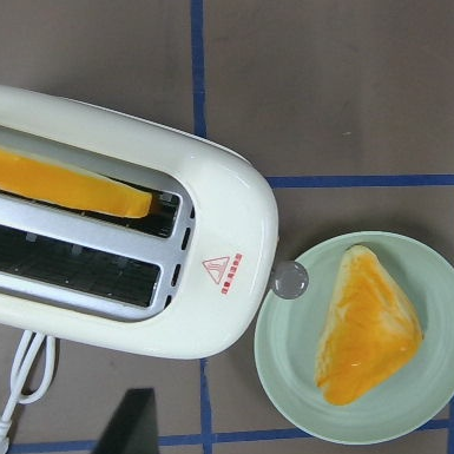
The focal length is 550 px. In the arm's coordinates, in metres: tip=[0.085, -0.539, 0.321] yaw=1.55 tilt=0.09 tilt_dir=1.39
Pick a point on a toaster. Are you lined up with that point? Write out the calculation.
Toaster: at (87, 221)
Spot straight below the gripper: (274, 267)
Gap right in the image ≈ -0.105 m
Gap up in the image ≈ 0.032 m
Image right, in the arm's axes = (cos(yaw), sin(yaw)) = (cos(1.55), sin(1.55)) = (0.021, 1.000)
Image up, in the arm's axes = (-sin(yaw), cos(yaw)) = (-1.000, 0.021)
Move = gap right * image right + gap up * image up = -0.105 * (0.021, 1.000) + 0.032 * (-1.000, 0.021) = (-0.034, -0.104) m
Target = tip + move = (0.085, -0.539) + (-0.034, -0.104) = (0.051, -0.643) m
Length of the move = sqrt((-0.034)^2 + (-0.104)^2) = 0.109 m
Lined up (within 0.02 m)? 0.109 >= 0.02, so no
